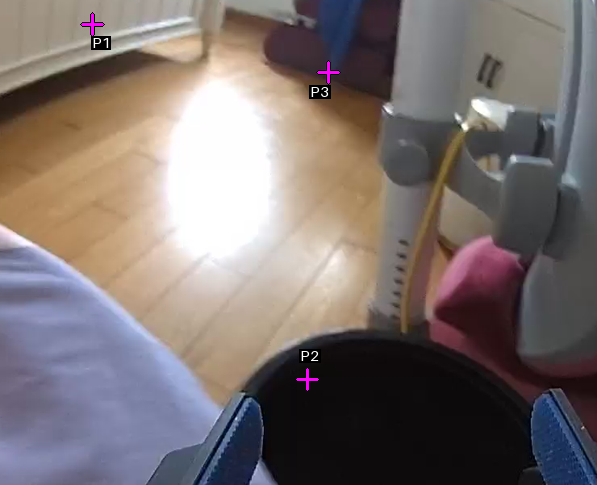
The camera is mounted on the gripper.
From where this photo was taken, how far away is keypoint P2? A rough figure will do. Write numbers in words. Forty centimetres
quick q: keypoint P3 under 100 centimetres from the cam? No
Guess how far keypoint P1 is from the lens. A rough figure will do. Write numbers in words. One hundred sixty-six centimetres
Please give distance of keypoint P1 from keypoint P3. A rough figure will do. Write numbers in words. One hundred nineteen centimetres
